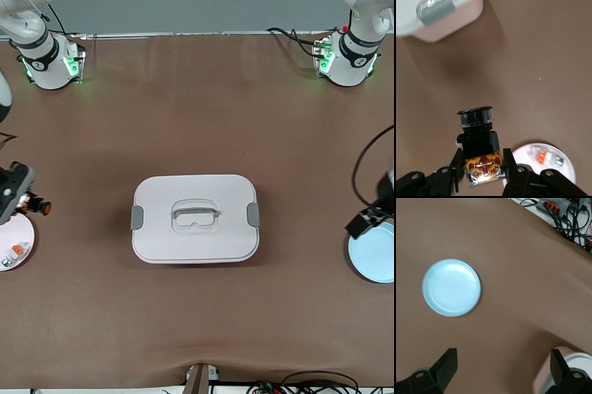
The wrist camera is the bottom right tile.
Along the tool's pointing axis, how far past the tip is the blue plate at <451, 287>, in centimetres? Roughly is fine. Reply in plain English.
The approach-axis offset between the TCP and the blue plate at <451, 287> is 37 centimetres.
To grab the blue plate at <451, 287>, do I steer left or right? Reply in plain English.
Relative to my fingers, the blue plate at <451, 287> is on my left.
